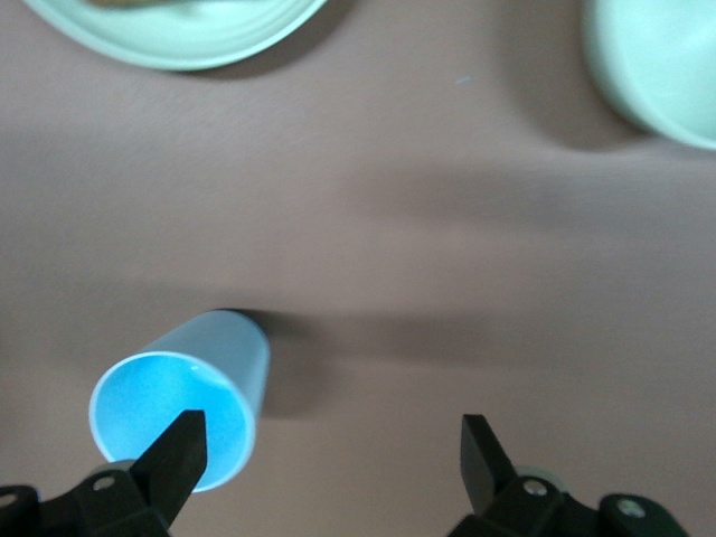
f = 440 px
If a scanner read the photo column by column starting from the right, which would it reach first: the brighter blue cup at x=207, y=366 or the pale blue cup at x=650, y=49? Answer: The pale blue cup.
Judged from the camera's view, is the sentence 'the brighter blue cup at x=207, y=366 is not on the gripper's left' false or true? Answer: False.
